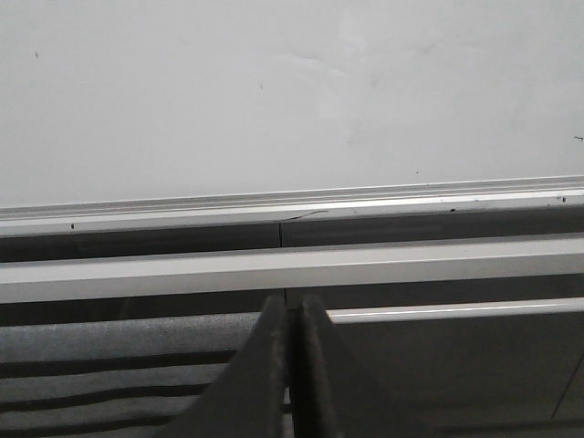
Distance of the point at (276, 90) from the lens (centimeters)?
22 centimeters.
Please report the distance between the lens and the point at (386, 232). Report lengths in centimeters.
28 centimeters.
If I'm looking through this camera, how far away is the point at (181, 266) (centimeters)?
29 centimeters.
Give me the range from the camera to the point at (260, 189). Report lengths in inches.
10 inches.
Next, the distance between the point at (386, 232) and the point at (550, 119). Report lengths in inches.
4 inches.
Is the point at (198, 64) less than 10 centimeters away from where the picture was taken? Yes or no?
No.
